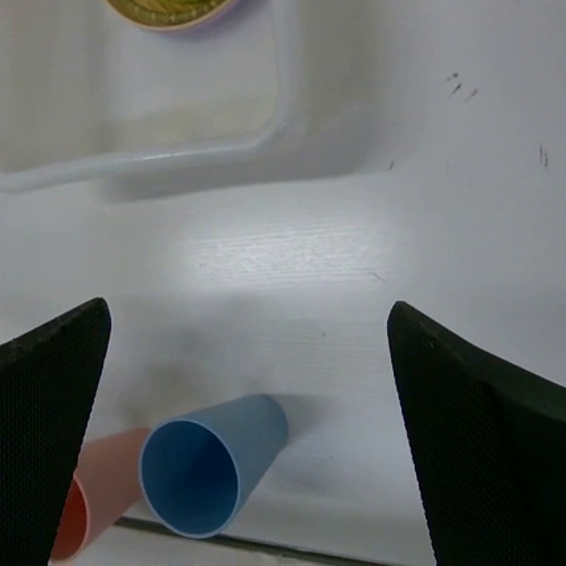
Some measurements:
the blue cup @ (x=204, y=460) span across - 8.3 cm
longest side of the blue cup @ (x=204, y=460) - 11.9 cm
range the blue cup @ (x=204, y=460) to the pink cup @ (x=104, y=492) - 8.7 cm
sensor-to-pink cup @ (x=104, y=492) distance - 43.4 cm
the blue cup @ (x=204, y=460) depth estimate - 45.0 cm
